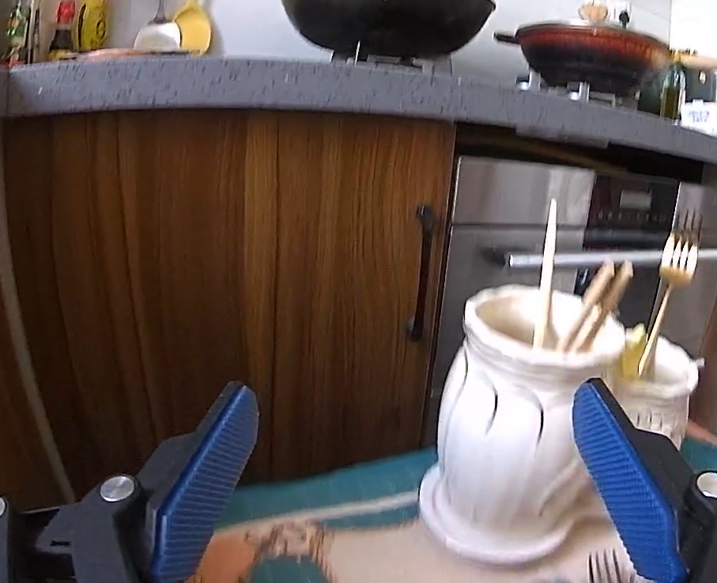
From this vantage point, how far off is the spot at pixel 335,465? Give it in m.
It's about 0.590 metres away.

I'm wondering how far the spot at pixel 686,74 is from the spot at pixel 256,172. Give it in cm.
Looks like 110.9 centimetres.

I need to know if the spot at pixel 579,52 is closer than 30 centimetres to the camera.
No

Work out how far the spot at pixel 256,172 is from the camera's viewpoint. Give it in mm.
Somewhere near 438 millimetres.

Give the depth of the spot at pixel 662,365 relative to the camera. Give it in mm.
Estimated at 262 millimetres.

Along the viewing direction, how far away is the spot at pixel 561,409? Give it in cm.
I'd estimate 20.5 centimetres.

